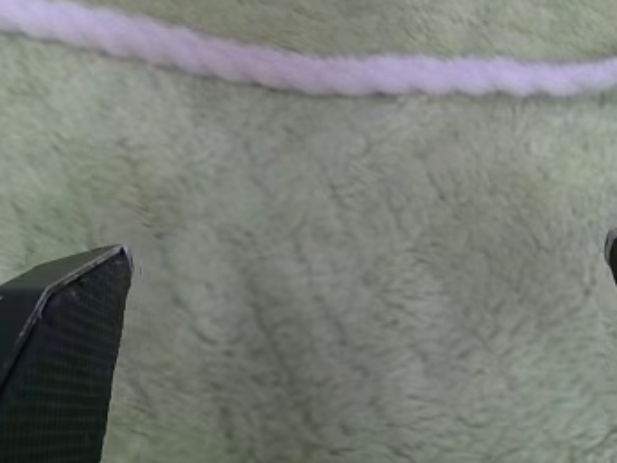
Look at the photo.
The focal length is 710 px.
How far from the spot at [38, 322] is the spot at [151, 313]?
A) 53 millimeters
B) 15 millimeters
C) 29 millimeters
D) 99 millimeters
A
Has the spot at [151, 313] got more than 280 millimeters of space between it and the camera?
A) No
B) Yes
A
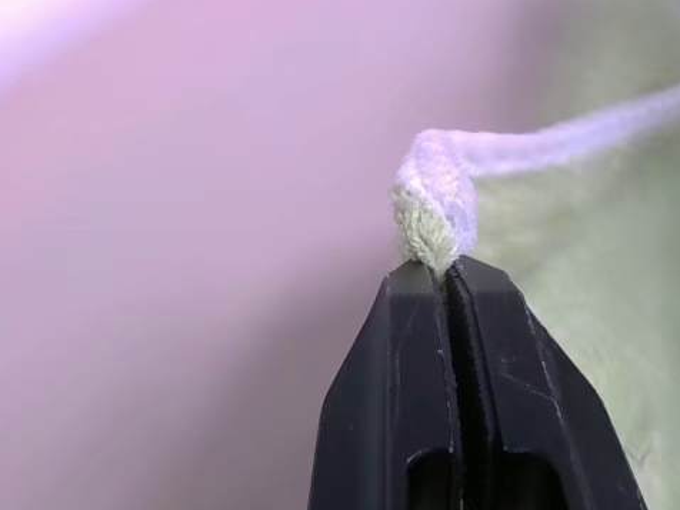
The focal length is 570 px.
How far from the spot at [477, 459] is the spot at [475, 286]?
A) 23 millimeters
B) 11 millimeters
A
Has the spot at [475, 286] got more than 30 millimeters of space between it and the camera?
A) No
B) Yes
B
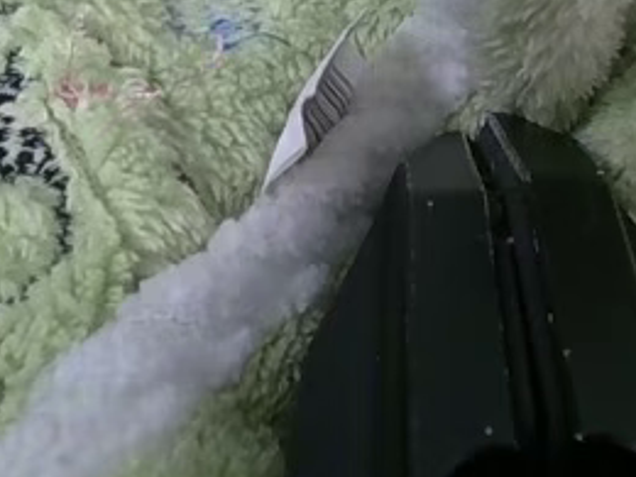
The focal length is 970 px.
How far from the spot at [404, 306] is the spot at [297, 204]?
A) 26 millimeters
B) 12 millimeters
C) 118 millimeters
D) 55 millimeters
A
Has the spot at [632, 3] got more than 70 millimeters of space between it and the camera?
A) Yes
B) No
A
